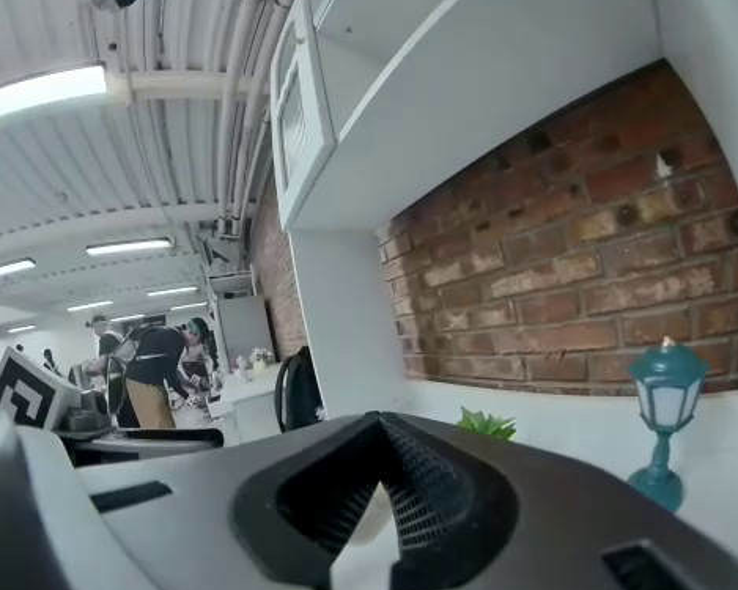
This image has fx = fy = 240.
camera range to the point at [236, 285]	125.9 inches.
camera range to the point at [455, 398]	19.2 inches.
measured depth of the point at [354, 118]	10.5 inches.
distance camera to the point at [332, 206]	19.4 inches.
